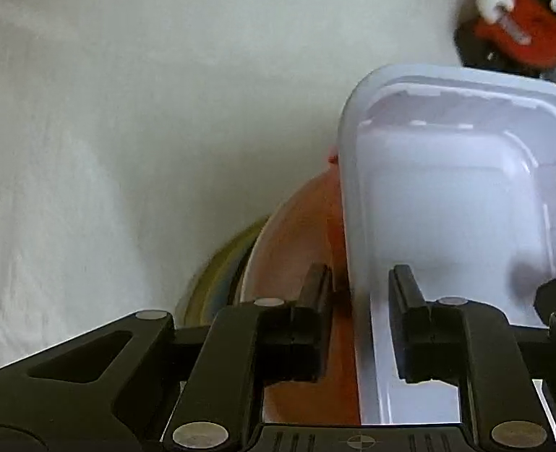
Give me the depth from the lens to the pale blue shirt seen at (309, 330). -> The camera can't see the pale blue shirt from here.
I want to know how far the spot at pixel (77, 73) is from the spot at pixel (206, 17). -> 0.104 m or so.
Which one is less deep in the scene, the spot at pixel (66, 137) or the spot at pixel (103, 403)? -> I'd say the spot at pixel (103, 403).
